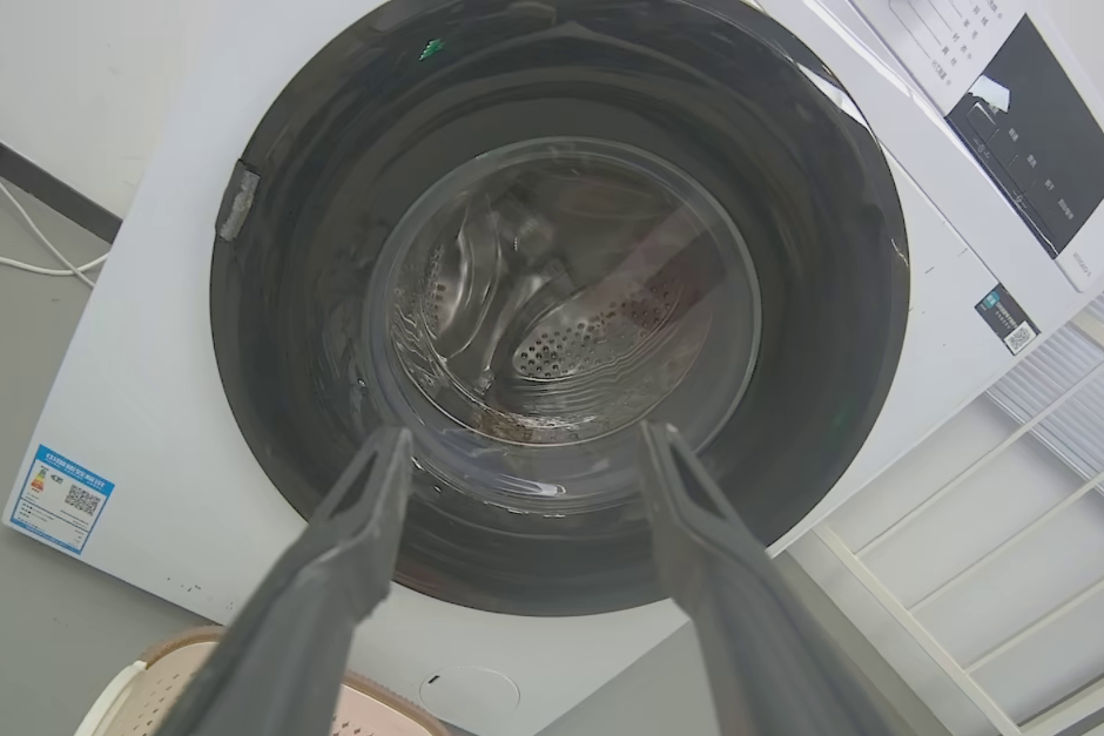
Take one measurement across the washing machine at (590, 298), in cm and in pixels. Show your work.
Real span ~ 61.7 cm
Endpoints: (172, 117), (919, 441)
Span in the image = sqrt((919 - 172)**2 + (441 - 117)**2) = 814 px
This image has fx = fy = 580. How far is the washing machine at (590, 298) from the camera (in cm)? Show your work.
Distance = focal length * real span / span in the image = 580 * 61.7 / 814 = 44.0 cm
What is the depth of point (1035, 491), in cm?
162.5
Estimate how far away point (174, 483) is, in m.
0.503
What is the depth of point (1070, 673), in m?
1.519
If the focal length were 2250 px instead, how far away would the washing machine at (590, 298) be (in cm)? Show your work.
Distance = focal length * real span / span in the image = 2250 * 61.7 / 814 = 170.5 cm
